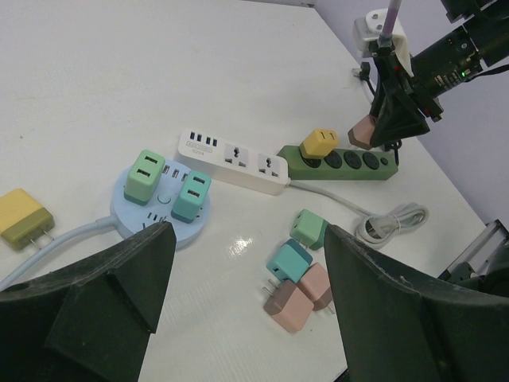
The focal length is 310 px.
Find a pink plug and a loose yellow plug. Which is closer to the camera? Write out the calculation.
Pink plug: pixel (363, 131), depth ≈ 44.4 cm
Loose yellow plug: pixel (22, 216), depth ≈ 28.1 cm
Depths: 28.1 < 44.4
Closer to the camera: loose yellow plug
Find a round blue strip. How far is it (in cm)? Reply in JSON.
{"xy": [163, 202], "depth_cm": 34.3}
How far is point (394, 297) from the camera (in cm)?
7.0
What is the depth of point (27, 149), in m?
0.34
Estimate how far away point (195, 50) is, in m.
0.54
